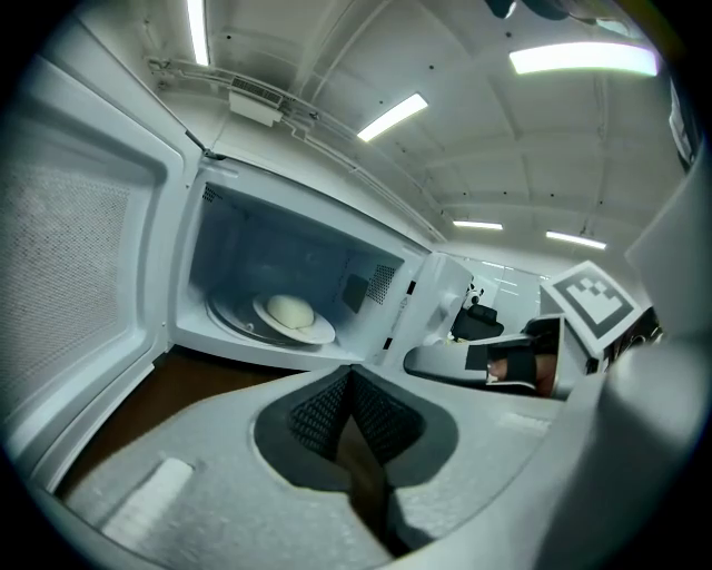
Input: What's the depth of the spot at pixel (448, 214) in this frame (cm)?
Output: 425 cm
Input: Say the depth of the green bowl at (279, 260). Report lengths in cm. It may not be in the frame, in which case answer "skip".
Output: skip
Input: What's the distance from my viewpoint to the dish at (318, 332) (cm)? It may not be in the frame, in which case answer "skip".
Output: 27 cm
